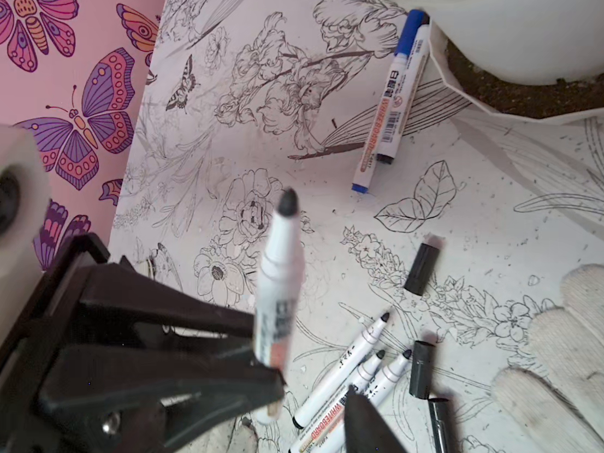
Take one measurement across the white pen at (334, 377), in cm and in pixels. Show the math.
Physical size ~ 12.4 cm
Edges: (294, 425), (389, 313)
Size in the image = sqrt((389 - 294)**2 + (425 - 313)**2) = 147 px
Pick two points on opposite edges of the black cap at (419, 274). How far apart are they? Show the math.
Physical size ~ 3.4 cm
Edges: (412, 292), (431, 245)
Size in the image = sqrt((431 - 412)**2 + (292 - 245)**2) = 51 px
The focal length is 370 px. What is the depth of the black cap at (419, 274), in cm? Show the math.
Depth = focal length * physical size / size in the image = 370 * 3.4 / 51 = 24.7 cm
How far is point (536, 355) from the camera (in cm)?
21.6
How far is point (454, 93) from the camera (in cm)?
27.5
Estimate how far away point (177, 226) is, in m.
0.522
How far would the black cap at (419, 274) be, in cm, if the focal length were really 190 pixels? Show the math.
Depth = focal length * physical size / size in the image = 190 * 3.4 / 51 = 12.7 cm
